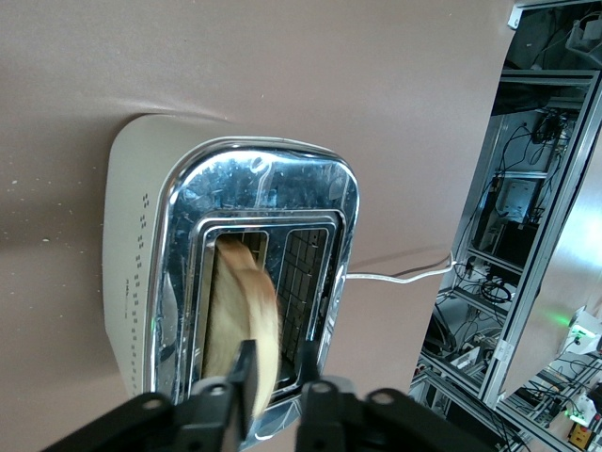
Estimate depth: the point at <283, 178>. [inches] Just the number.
8.9
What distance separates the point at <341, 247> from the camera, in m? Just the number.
0.281
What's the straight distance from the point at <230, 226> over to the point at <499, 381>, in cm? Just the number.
147.1
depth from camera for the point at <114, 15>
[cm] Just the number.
29.6
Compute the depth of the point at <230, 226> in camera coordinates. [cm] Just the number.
21.6
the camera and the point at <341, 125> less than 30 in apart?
yes
